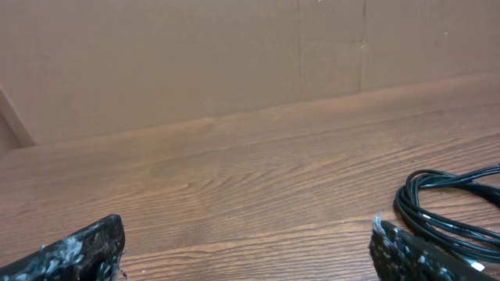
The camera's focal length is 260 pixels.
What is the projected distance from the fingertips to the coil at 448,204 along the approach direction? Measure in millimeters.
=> Counting only the direction the gripper points, the coil at 448,204 is ahead of the jaw tips by 163 millimeters.
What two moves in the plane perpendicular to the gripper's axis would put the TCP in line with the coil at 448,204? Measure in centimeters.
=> The alignment correction needed for the coil at 448,204 in the tool frame is 23 centimeters to the right and 13 centimeters down.
